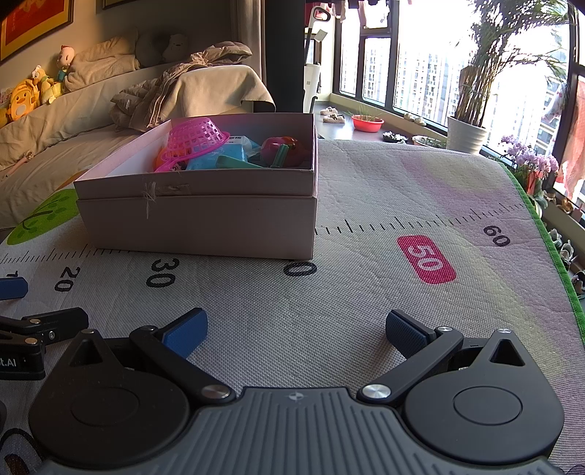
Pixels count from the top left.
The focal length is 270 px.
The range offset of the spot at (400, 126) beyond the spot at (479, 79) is 1.21 metres.
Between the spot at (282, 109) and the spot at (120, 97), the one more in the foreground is the spot at (120, 97).
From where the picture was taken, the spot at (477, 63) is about 1.20 metres away.
